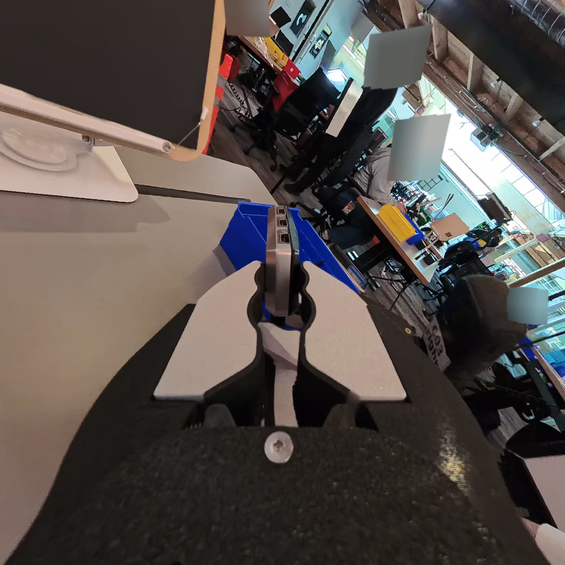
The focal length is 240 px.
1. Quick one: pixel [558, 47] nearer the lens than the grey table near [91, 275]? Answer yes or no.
No
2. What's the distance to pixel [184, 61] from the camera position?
About 30.5 centimeters.
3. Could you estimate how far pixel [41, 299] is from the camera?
Roughly 25.1 centimeters from the viewpoint.
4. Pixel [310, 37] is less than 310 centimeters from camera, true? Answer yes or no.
No
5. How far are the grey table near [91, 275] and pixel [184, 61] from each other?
About 29.8 centimeters, straight-line.
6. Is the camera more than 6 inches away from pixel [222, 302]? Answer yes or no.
No
